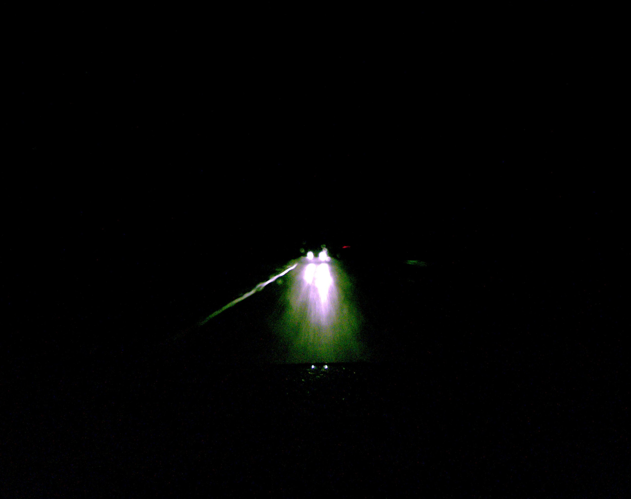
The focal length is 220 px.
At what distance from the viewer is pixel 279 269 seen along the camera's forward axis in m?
17.2

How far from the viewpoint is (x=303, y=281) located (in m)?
11.8

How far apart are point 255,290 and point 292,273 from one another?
704 cm

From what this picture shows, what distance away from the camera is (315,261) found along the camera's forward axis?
30483 mm

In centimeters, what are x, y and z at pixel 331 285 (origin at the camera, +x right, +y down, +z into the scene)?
(66, 155, 1014)

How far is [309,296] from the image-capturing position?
26.3 ft

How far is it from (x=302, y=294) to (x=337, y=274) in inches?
242

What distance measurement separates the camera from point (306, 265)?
2289 cm

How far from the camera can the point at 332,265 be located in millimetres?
22165

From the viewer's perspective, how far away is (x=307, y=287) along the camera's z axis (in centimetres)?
1000

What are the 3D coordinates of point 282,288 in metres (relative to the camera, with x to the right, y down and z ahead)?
(-1.51, 1.63, 9.83)

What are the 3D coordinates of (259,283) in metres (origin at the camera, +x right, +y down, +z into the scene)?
(-2.73, 1.50, 10.48)

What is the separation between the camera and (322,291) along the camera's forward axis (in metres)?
8.87

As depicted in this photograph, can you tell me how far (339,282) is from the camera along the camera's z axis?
10968 mm
